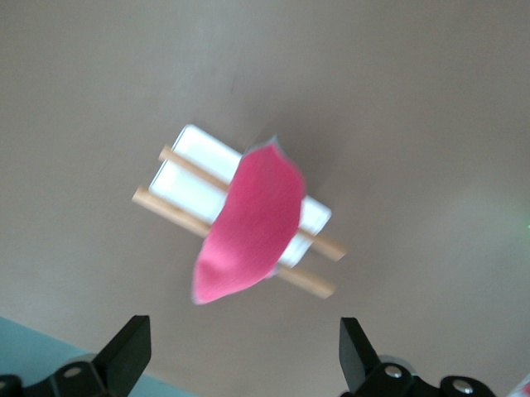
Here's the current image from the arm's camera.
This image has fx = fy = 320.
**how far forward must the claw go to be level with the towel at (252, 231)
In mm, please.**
about 147 mm

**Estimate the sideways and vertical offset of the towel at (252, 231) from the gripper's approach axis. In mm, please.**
left by 4 mm; up by 22 mm

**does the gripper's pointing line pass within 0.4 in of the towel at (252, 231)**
no

